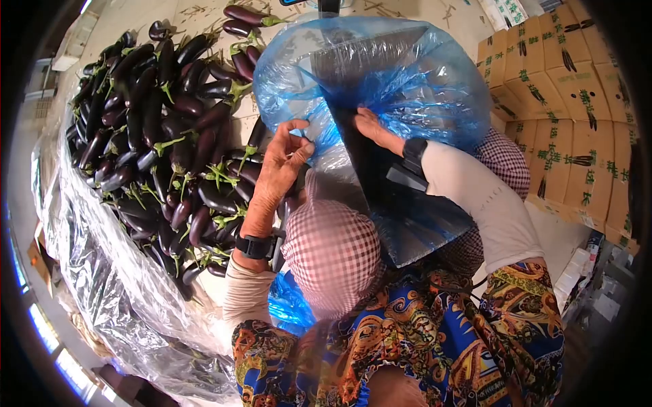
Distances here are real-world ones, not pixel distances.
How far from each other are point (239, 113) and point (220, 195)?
0.263 metres

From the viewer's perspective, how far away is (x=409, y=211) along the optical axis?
1.271 ft

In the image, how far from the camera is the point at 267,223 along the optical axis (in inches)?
12.49

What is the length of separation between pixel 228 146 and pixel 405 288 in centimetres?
59.1

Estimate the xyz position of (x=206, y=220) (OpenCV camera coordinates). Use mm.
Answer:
(-362, 87, 548)

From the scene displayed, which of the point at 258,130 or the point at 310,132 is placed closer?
the point at 310,132

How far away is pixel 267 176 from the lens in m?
0.305

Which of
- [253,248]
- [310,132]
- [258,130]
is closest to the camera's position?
[253,248]

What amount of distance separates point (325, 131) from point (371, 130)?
85mm

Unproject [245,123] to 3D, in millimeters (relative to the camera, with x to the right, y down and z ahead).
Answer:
(-257, -215, 596)

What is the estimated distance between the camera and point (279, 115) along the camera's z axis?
319 mm

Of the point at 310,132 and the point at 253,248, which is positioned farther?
the point at 310,132

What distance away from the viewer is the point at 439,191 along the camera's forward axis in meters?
0.292

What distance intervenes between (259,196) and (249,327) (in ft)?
0.682

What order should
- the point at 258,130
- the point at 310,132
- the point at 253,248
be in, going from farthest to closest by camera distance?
1. the point at 258,130
2. the point at 310,132
3. the point at 253,248

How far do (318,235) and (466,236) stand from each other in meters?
0.306

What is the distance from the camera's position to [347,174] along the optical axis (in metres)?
0.329

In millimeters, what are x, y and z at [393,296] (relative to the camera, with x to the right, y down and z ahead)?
(99, 157, 275)

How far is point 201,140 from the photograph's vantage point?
1.620ft

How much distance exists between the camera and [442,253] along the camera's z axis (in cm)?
36.1

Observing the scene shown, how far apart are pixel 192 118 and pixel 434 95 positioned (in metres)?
0.620

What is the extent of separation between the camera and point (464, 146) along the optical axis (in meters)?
0.280
